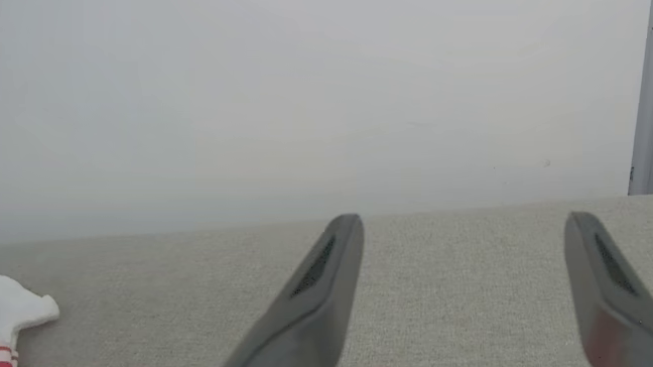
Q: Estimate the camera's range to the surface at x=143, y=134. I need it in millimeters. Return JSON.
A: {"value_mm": 635}
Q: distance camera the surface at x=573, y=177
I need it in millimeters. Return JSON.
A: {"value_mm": 567}
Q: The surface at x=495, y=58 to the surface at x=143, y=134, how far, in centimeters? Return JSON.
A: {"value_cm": 40.8}
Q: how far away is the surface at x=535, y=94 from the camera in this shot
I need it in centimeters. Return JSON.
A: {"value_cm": 52.7}
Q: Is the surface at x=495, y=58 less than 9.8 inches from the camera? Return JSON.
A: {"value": false}
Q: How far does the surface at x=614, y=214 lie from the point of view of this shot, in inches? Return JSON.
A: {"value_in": 15.1}
